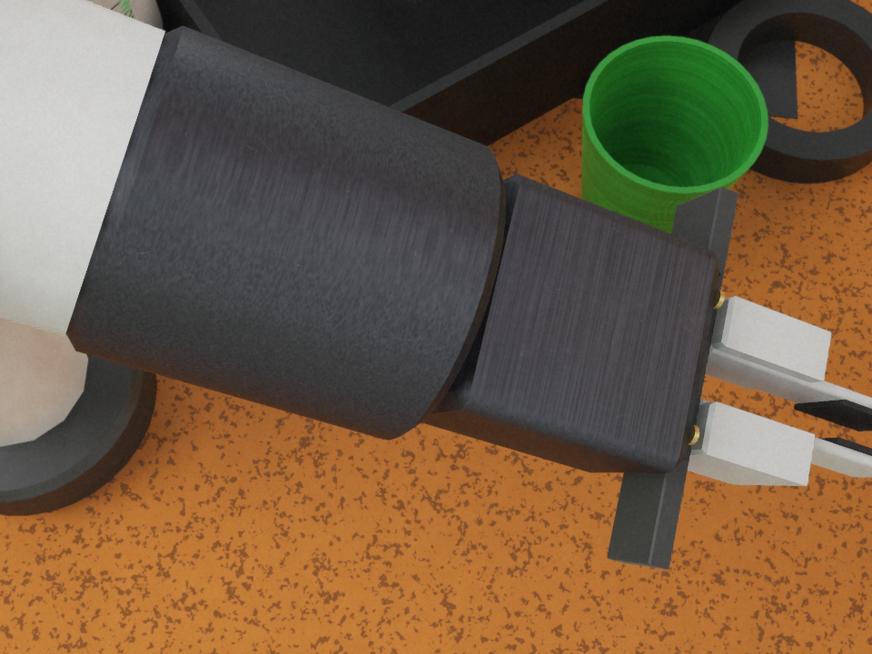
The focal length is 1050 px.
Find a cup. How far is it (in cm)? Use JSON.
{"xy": [668, 127], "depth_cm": 52.9}
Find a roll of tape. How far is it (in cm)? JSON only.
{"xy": [831, 35], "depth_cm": 58.0}
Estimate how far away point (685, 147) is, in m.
0.533
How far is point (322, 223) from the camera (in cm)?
20.2
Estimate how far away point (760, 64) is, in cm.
58.7
